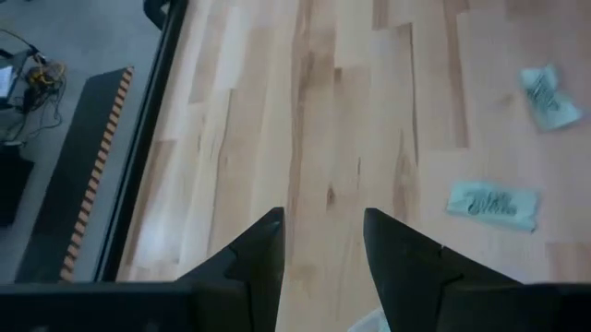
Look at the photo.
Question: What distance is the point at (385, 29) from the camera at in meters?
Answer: 0.341

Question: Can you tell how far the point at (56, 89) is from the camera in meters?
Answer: 2.504

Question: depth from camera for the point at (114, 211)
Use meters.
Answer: 0.394

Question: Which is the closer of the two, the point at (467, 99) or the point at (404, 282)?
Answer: point at (404, 282)

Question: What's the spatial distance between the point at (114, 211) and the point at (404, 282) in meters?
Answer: 0.419

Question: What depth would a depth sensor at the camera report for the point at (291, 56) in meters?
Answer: 0.383

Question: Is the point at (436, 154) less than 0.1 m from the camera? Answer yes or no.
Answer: No

